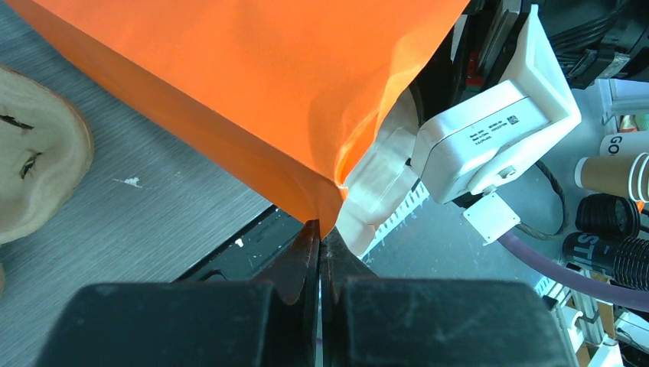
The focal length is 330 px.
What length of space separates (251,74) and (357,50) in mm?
39

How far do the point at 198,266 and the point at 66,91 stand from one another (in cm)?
19.1

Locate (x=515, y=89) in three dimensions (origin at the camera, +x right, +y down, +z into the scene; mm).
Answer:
(72, -36, 124)

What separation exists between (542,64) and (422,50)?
52 millimetres

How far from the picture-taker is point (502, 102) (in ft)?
0.404

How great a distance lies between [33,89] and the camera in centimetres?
19.8

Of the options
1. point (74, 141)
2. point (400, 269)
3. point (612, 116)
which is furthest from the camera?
point (612, 116)

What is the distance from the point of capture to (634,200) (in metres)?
0.585

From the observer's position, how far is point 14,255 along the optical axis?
0.264 meters

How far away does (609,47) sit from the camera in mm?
144

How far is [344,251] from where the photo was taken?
100 millimetres

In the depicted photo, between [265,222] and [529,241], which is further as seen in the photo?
[529,241]

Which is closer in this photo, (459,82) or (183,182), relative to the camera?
(459,82)

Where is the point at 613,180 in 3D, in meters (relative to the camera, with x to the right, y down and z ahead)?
(0.535, -0.011, 0.605)

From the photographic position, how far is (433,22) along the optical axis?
0.107m

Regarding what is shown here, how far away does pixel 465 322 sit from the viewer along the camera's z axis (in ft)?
0.103

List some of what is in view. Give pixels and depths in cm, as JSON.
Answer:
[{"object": "orange paper bag", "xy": [252, 84], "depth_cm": 11.7}]

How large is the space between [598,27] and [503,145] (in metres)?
0.081
